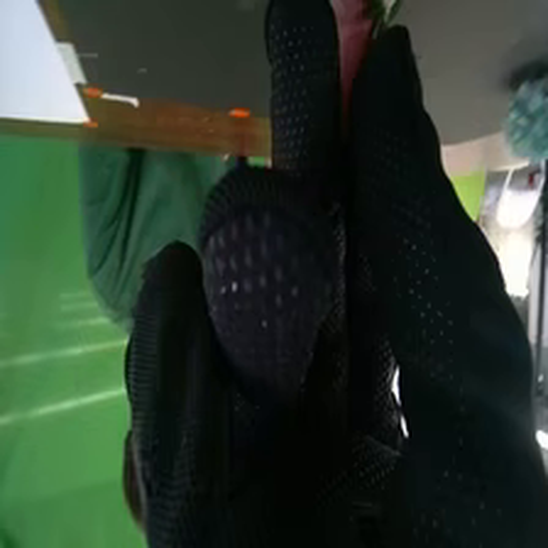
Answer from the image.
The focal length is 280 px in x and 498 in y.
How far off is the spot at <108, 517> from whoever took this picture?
I'd say 101.7 cm.
